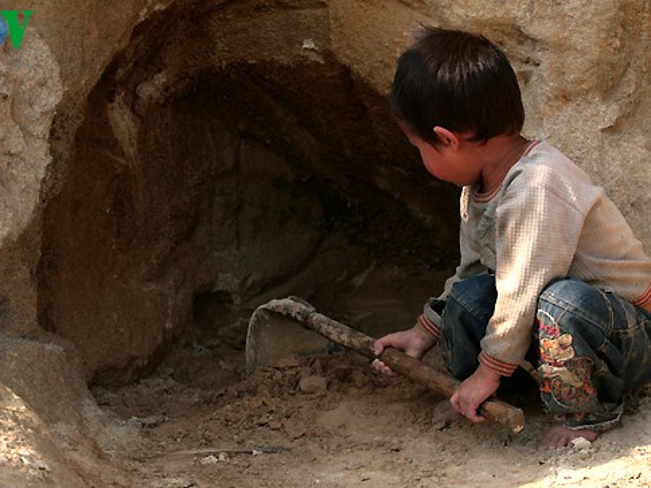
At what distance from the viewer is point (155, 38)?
2640 millimetres

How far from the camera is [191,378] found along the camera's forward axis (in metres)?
3.00

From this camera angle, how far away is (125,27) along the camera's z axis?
2429 millimetres

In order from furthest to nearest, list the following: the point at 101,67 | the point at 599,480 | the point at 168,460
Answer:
the point at 101,67, the point at 168,460, the point at 599,480

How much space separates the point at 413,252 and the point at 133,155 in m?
1.05

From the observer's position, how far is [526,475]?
1.80 m

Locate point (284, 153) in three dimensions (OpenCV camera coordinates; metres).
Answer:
(-0.13, -0.28, 3.28)

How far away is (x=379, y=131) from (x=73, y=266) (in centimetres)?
91

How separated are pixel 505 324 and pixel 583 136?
2.00 feet

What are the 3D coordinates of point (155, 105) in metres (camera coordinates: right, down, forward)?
(-0.45, -0.37, 2.81)

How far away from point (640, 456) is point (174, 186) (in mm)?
1665

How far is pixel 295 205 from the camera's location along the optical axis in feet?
11.2

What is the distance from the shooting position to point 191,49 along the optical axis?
276 cm

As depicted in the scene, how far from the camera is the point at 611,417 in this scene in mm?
1907

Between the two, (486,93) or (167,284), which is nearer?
(486,93)

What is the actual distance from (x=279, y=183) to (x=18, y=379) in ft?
4.69

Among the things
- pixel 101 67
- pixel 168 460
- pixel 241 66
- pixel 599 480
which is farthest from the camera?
pixel 241 66

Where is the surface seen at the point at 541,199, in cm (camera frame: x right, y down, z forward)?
(37, -8, 182)

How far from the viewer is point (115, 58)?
99.9 inches

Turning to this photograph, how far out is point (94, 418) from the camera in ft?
7.21

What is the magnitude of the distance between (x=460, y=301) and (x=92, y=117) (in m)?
1.10

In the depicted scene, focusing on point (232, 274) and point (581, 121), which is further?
point (232, 274)

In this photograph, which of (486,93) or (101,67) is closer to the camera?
(486,93)
